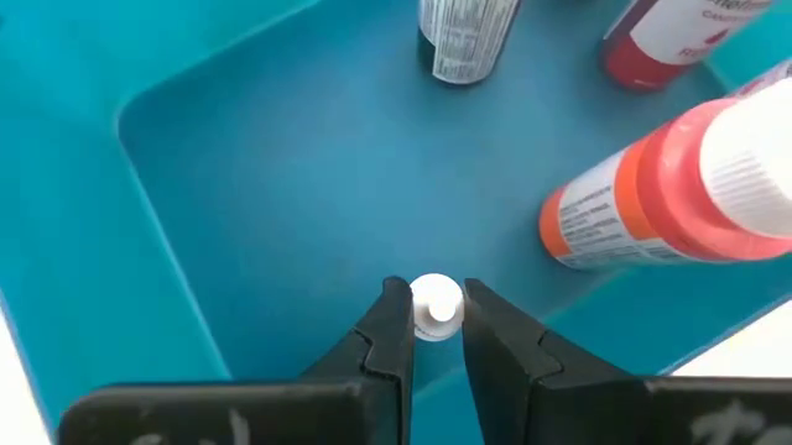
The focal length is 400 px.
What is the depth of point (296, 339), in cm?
15.5
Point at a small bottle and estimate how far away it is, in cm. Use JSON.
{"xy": [683, 202], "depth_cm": 8.4}
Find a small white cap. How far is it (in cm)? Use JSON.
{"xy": [746, 144], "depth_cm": 7.0}
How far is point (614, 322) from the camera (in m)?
0.134
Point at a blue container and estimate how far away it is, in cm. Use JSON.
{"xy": [220, 198], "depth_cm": 16.5}
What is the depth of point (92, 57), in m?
0.149
